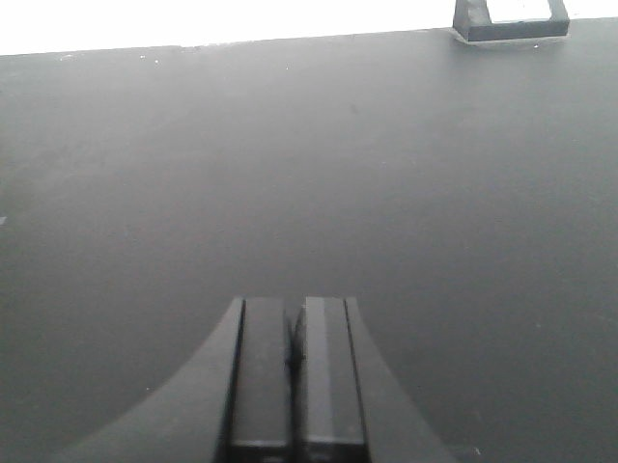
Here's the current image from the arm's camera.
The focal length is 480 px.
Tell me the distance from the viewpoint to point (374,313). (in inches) 11.6 in
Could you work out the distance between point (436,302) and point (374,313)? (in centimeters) 4.0 cm
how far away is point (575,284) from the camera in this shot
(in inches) 12.2 in
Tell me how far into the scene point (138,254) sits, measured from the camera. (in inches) 14.2 in
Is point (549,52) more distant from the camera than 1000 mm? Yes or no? No
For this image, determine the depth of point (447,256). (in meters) 0.334 m
